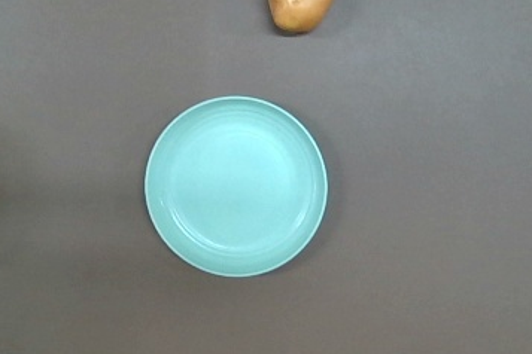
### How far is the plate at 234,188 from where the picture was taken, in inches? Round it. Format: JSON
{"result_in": 25}

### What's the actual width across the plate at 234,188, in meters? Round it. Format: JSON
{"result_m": 0.20}

